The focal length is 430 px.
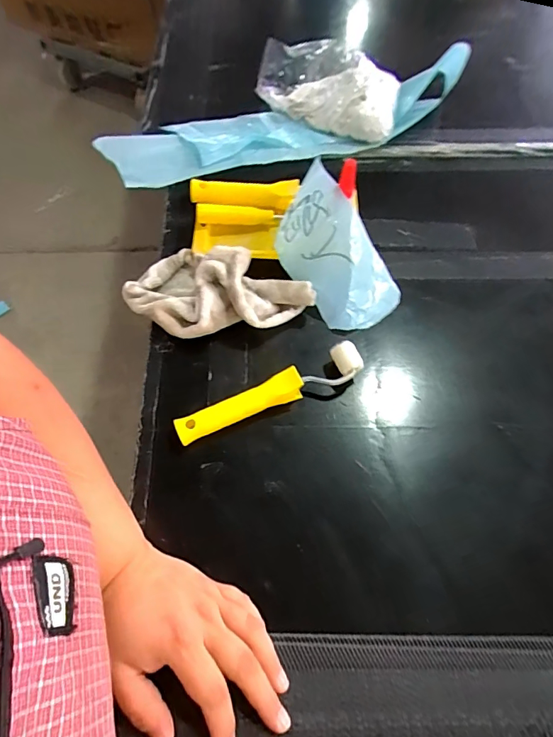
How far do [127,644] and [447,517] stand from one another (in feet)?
0.95

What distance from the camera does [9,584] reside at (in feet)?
0.65

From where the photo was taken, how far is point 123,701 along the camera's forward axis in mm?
298

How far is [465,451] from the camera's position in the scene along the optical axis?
1.437 ft

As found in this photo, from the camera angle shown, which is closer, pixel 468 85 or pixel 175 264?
pixel 175 264

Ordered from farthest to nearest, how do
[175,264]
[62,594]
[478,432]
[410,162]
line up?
[410,162] > [175,264] > [478,432] > [62,594]

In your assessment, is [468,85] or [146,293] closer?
[146,293]

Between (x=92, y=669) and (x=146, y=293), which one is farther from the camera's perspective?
(x=146, y=293)

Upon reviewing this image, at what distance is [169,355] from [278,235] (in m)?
0.19

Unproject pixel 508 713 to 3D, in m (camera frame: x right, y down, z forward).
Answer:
(0.170, 0.253, 0.318)

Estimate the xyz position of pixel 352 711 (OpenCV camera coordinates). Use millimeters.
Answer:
(56, 253, 320)

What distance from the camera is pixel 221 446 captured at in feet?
1.42

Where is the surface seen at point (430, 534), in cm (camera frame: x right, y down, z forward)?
(14.3, 15.4, 40.2)

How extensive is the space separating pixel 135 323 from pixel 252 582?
1.33 metres

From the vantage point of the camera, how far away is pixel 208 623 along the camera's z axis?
0.32 metres

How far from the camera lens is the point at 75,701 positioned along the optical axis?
211mm

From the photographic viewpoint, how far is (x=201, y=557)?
1.274 ft

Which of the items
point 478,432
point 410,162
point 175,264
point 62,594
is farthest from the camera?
point 410,162

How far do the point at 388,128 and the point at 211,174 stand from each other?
262mm

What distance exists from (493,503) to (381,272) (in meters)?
0.27

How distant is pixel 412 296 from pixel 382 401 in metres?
0.15

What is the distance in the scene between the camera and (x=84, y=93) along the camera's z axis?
1.84 m

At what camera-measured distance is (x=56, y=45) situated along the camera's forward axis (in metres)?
1.75
